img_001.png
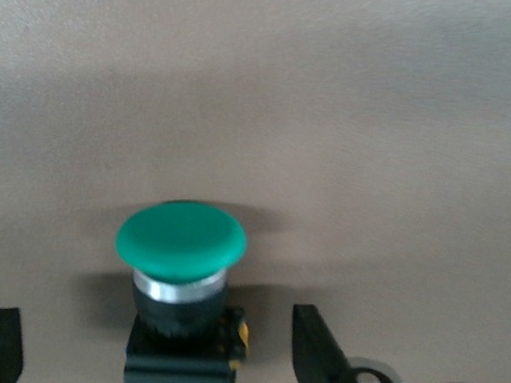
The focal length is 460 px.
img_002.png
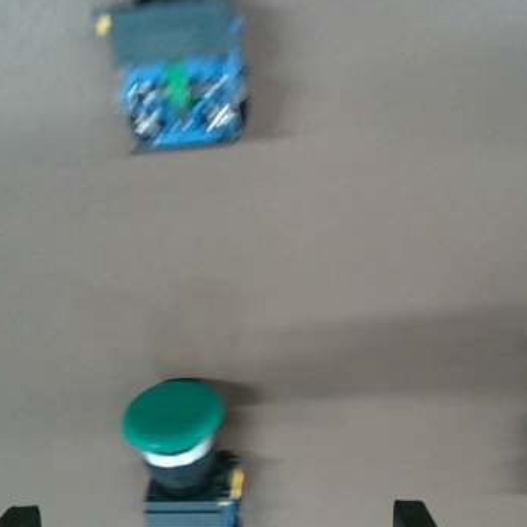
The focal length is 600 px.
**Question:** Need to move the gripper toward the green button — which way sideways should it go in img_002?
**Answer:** left

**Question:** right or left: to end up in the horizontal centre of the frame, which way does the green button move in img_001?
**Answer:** right

